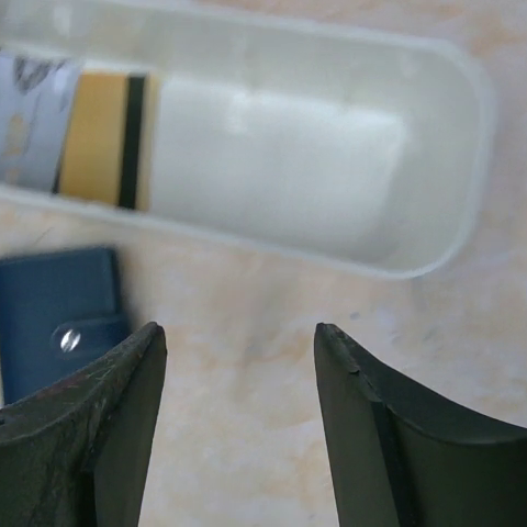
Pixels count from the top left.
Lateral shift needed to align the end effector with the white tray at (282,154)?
Right by 2.1 cm
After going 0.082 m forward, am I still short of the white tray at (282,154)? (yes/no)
Yes
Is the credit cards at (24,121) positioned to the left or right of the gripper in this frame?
Left
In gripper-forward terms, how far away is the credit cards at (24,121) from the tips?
17.2 cm
